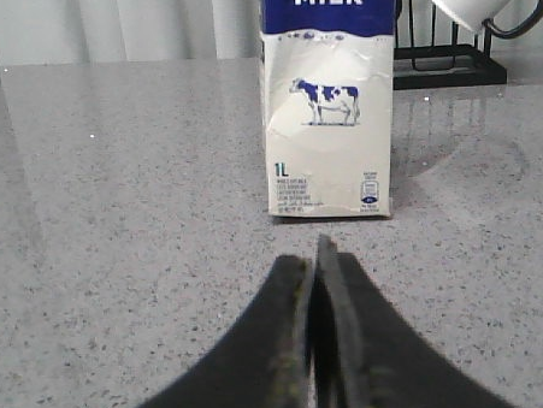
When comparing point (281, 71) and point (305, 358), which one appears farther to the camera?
point (281, 71)

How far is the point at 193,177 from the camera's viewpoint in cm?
43.9

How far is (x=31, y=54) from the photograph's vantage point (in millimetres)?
792

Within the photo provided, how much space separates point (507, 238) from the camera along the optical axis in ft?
1.075

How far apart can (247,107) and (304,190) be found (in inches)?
9.84

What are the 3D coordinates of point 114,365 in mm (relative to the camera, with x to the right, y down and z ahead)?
(-67, 69, 267)

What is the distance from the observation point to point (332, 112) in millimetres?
325

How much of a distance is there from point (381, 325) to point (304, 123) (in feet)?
0.821

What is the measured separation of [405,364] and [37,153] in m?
0.484

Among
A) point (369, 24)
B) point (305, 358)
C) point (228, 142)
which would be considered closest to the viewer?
point (305, 358)

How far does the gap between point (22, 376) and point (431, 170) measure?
0.283 metres

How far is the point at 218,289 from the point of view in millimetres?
310

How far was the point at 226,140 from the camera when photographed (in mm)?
502

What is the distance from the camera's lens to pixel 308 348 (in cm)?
9.3

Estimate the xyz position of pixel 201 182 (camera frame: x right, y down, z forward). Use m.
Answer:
(-0.050, -0.016, 0.429)

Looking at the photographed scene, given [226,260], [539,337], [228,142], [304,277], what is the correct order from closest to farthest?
[304,277] < [539,337] < [226,260] < [228,142]

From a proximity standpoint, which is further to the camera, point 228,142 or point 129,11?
point 129,11

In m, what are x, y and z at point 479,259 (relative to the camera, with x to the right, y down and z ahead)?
(0.111, 0.030, 0.312)

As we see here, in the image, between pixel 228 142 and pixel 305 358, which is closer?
pixel 305 358

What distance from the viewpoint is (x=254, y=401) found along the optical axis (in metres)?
0.069

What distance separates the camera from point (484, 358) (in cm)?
24.9

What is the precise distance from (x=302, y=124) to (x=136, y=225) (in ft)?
0.415

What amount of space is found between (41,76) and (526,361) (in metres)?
0.674
